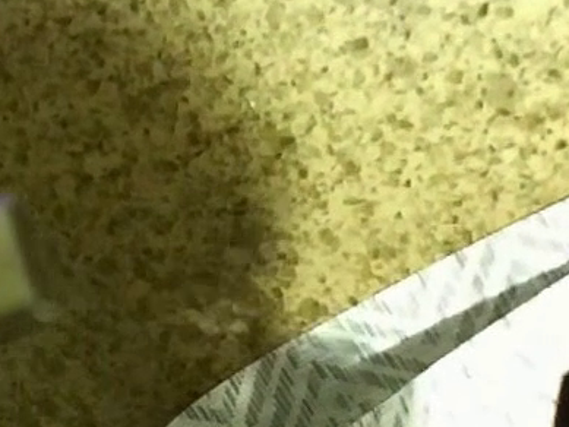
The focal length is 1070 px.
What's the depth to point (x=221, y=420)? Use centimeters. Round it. 35 cm
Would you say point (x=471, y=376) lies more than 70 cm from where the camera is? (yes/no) no
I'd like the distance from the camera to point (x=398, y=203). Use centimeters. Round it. 35 cm
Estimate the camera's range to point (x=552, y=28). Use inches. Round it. 13 in
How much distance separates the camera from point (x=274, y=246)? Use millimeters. 347 mm
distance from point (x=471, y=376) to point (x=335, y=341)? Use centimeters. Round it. 5 cm
